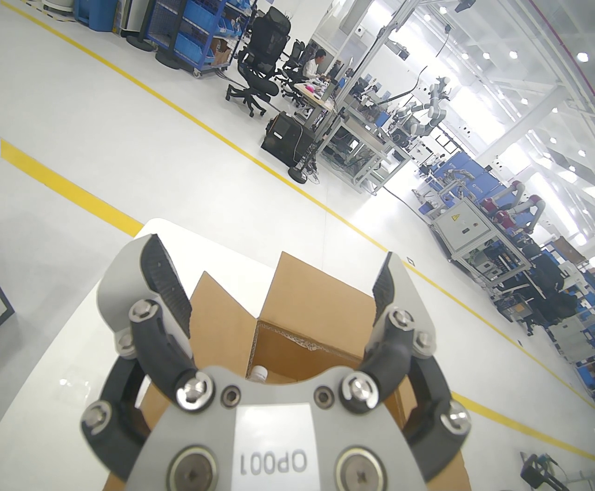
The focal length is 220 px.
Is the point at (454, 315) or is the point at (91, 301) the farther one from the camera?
the point at (454, 315)
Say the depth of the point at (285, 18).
9.2 ft
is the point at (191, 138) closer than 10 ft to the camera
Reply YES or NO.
YES
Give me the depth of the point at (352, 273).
7.0 ft
